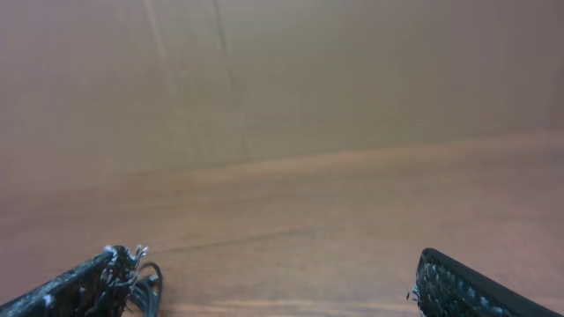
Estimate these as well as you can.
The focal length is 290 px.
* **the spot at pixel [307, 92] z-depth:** 592 millimetres.
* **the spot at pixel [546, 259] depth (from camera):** 298 millimetres.
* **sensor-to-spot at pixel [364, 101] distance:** 585 millimetres.
